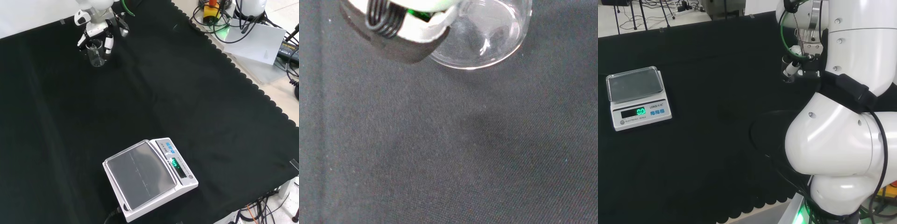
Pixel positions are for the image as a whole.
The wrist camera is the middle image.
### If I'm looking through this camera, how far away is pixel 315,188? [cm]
around 12.9 centimetres

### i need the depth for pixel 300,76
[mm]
around 167 millimetres

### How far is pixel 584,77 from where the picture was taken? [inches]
around 5.7 inches

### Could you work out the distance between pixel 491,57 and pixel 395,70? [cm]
around 5.4 centimetres

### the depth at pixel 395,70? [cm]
around 16.1 centimetres

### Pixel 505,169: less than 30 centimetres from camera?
yes

